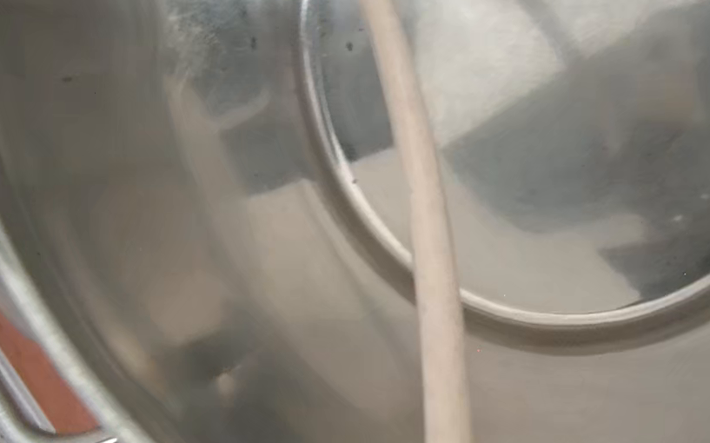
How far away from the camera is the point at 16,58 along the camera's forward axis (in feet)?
0.601

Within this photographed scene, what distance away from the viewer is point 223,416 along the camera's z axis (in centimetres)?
19.0

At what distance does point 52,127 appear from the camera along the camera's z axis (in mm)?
191

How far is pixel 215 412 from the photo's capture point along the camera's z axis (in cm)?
19.0

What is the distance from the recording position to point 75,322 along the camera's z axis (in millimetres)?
180

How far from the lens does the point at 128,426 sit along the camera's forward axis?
0.173 m

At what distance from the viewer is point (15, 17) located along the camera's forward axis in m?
0.182

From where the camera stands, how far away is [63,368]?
0.175m
